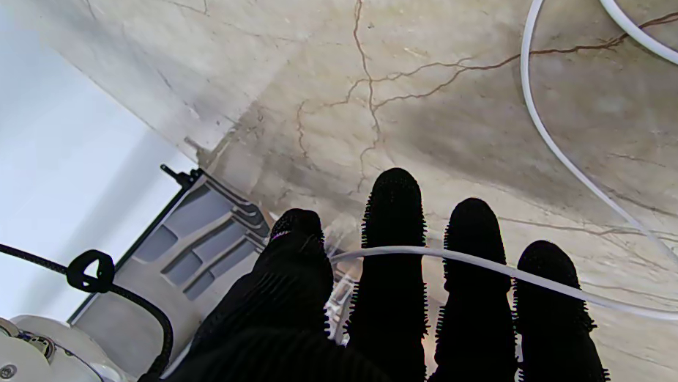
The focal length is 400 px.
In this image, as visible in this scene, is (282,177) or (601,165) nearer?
(601,165)

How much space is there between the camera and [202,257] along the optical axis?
1.05 m

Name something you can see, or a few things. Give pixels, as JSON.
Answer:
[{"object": "thin white plastic earphone cable", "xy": [542, 133]}, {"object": "black knitted cloth gloves", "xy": [389, 265]}]

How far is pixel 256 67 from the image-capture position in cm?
27.6

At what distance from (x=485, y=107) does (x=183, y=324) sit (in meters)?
0.94

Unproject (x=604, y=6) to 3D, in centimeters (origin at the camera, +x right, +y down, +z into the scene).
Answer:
(6.8, -4.8, 9.6)

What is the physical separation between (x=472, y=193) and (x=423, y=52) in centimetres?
10.6

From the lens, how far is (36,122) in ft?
4.56

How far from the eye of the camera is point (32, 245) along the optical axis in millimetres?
1491

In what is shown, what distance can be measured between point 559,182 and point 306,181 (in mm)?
324

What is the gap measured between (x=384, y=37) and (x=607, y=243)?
14.7cm

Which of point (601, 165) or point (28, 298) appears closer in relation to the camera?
point (601, 165)

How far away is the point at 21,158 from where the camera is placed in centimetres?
139.8

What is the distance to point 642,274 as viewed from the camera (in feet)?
0.62

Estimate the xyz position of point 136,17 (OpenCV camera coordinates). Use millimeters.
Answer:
(-163, -140, 341)

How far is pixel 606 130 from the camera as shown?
130mm

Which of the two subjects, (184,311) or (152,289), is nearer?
(184,311)

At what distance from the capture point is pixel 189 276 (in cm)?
102.8
